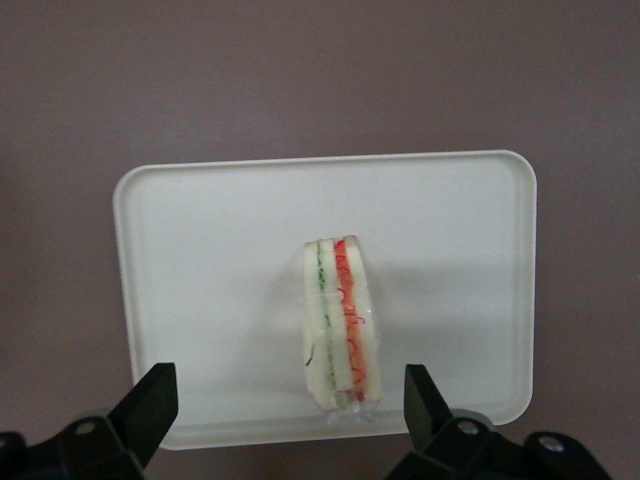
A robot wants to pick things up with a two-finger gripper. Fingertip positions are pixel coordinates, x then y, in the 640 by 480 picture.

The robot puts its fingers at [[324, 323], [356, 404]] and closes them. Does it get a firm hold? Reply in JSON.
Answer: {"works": false, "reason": "slips"}

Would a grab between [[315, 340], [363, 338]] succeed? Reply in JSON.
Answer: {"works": false, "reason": "too_narrow"}

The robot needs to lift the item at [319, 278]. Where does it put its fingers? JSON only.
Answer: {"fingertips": [[295, 341], [382, 336]]}

